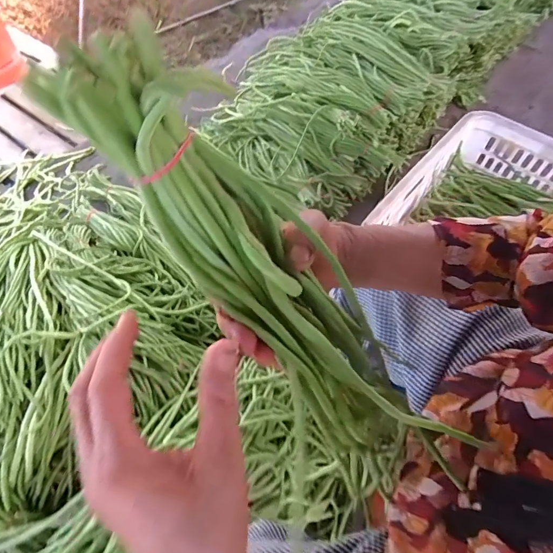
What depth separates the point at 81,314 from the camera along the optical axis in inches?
27.16

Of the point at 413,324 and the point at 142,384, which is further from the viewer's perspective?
the point at 142,384

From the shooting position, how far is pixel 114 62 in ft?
0.496

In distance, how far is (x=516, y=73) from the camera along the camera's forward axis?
4.203 feet

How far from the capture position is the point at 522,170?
2.633 feet

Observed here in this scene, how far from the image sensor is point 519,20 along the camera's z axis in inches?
47.11

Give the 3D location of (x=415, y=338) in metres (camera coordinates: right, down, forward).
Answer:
(0.167, 0.073, 0.486)

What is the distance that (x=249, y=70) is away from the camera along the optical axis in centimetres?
129.3

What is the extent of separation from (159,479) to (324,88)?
1090 millimetres

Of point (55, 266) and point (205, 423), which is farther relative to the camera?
point (55, 266)

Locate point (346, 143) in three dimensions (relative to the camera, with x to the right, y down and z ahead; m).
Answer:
(0.184, -0.355, 1.019)

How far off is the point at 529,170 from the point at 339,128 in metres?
0.446

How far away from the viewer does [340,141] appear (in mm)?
1019

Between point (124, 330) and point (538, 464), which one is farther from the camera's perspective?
point (538, 464)

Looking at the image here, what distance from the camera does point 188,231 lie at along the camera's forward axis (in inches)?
8.74

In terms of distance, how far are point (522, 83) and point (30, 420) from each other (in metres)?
1.605

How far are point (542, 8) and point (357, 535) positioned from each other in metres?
1.649

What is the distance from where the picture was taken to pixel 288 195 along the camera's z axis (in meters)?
1.015

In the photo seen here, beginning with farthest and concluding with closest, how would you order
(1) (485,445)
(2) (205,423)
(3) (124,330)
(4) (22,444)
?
1. (4) (22,444)
2. (1) (485,445)
3. (3) (124,330)
4. (2) (205,423)

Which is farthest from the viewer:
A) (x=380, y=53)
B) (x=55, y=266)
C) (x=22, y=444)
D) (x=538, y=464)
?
(x=380, y=53)

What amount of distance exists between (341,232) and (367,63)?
954 millimetres

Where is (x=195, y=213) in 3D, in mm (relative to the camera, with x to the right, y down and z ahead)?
(-47, -37, 219)

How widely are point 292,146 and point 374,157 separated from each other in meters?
0.222
